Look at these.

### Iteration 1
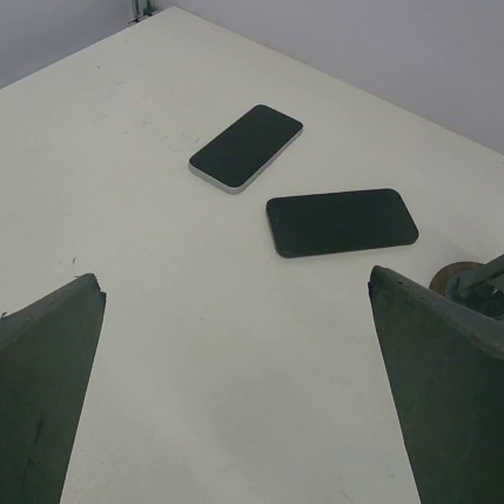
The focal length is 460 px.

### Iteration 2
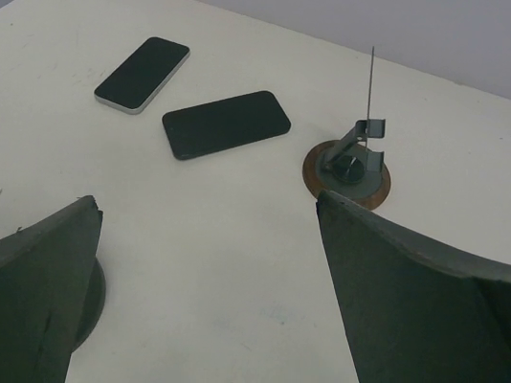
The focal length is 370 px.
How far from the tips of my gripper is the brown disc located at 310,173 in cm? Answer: 27.8 cm
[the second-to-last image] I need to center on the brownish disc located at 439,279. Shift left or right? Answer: Right
